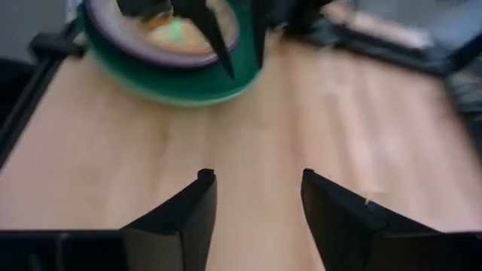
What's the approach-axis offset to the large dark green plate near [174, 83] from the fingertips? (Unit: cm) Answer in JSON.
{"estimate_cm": 21.0}
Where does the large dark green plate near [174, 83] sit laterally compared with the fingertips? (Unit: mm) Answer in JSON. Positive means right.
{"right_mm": -91}
